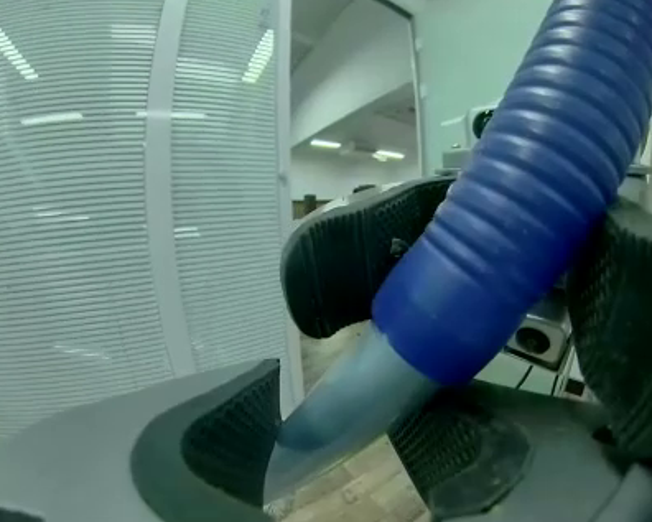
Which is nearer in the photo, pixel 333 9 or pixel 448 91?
pixel 448 91

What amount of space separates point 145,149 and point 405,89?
2282mm

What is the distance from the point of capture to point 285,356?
110.8 centimetres

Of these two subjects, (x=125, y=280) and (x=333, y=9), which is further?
(x=333, y=9)

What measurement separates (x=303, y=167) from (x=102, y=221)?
14.121 feet

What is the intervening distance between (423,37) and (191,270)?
1.858 metres

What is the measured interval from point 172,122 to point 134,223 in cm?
36.9

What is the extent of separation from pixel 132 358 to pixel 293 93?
4.335 meters

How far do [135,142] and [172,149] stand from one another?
0.415 ft

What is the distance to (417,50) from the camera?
4.048 feet

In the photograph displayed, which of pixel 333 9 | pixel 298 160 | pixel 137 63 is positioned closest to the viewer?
pixel 137 63

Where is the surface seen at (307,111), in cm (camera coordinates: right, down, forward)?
(-30.1, -230.1, 342.8)

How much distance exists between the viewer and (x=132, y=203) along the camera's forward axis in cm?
69.7

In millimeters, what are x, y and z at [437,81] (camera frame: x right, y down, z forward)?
(669, -1070, 1197)

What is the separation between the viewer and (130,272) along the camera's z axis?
2.399ft

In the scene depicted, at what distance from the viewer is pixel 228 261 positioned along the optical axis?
2.984ft

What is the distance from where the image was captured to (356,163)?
4.932 meters

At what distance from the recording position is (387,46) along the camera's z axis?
193.8 cm

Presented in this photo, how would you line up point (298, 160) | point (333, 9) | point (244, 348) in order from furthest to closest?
1. point (298, 160)
2. point (333, 9)
3. point (244, 348)

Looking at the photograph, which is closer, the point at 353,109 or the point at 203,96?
the point at 203,96

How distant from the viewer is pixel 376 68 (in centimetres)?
213.2

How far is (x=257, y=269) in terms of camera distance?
0.978 metres

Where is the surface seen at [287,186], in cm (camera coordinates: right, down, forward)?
(-15.8, -30.0, 97.5)
